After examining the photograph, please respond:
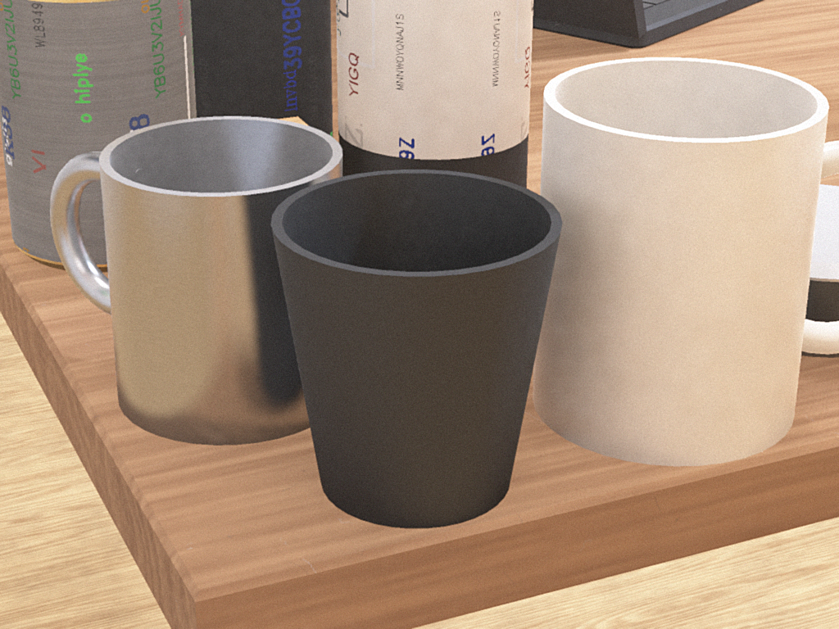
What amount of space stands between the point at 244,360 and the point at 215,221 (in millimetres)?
46

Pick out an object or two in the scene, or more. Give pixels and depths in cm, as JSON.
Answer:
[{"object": "cup", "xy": [415, 340], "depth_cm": 43.8}]

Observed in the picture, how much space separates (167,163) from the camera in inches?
21.45

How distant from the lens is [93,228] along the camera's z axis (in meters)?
0.62

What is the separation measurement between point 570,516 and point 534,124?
349 millimetres

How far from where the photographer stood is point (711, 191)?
18.44 inches

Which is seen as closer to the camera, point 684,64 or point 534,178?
point 684,64

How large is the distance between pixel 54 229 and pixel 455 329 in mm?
184

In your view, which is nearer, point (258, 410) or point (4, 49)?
point (258, 410)

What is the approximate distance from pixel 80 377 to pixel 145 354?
0.06 m

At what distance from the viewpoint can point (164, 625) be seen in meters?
2.03

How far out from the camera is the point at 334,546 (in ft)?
1.52

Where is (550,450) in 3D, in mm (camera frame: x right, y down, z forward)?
(40, 42, 513)

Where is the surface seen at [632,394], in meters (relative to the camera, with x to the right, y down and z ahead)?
(0.063, 0.024, 0.498)

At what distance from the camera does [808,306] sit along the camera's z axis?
56.2 centimetres

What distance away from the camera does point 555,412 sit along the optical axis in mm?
521

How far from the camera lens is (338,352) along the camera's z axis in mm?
447

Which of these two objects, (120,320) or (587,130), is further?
(120,320)
